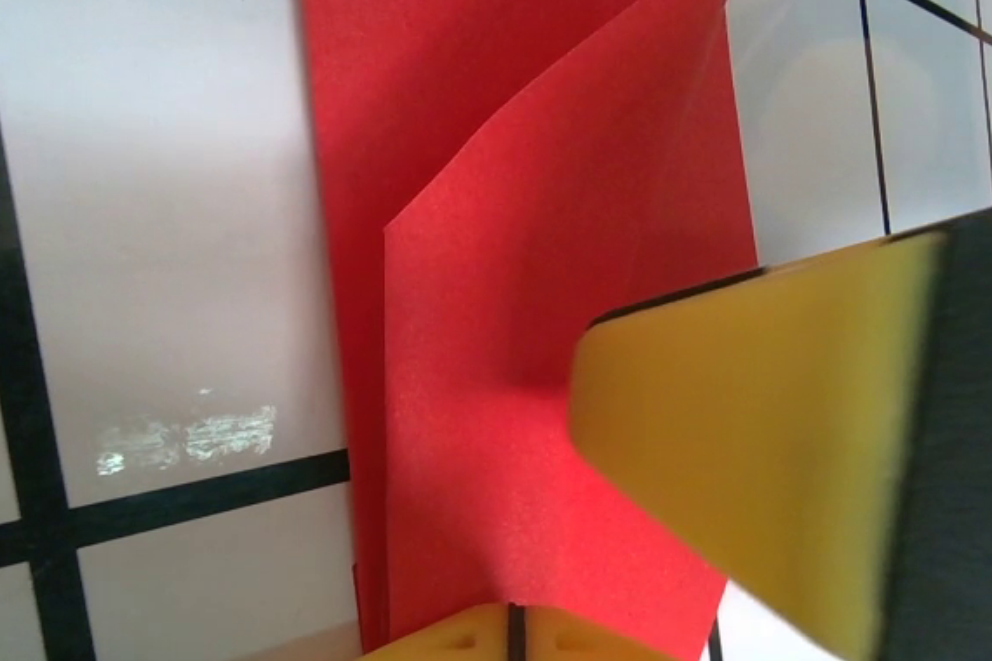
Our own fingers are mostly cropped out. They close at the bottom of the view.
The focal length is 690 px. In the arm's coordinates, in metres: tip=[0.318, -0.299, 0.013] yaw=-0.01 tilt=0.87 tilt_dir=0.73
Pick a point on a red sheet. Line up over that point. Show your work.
Red sheet: at (531, 152)
Where the gripper would land: (517, 640)
Error right in the image ≈ 0.003 m
Error up in the image ≈ 0.069 m
Image right, in the arm's axes = (cos(yaw), sin(yaw)) = (cos(-0.01), sin(-0.01)) = (1.000, -0.010)
Image up, in the arm's axes = (-sin(yaw), cos(yaw)) = (0.010, 1.000)
Move = error right × image right + error up × image up = 0.003 × (1.000, -0.010) + 0.069 × (0.010, 1.000) = (0.004, 0.069) m
Target = tip + move = (0.318, -0.299) + (0.004, 0.069) = (0.322, -0.230) m
Length of the move = √(0.004² + 0.069²) = 0.069 m
Lined up before moving (within 0.02 m)? 0.069 ≥ 0.02, so no
